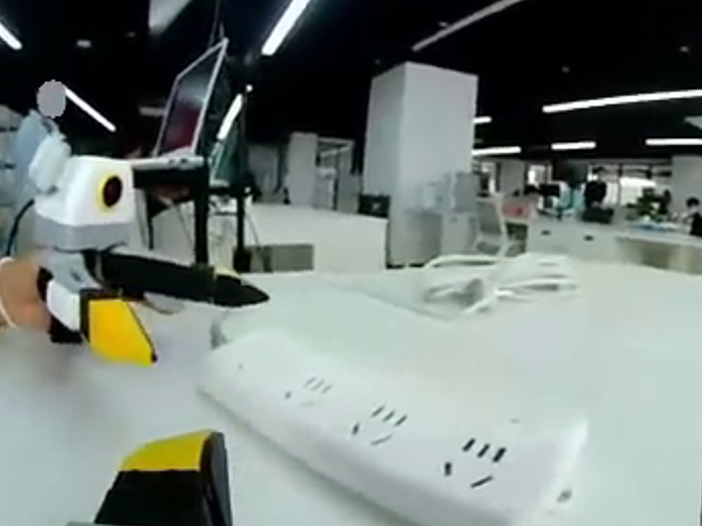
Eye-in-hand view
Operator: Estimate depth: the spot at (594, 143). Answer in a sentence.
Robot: It's roughly 4.23 m from the lens.
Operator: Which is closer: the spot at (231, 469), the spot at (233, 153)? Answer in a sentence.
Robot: The nearer one is the spot at (231, 469).
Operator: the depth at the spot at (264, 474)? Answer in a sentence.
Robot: I'd say 0.18 m.
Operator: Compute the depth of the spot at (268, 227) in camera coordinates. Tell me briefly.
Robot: Maybe 2.33 m.
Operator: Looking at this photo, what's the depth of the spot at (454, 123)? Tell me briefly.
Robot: 4.63 m from the camera.
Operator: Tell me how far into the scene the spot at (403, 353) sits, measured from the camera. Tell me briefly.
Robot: Estimated at 0.34 m.
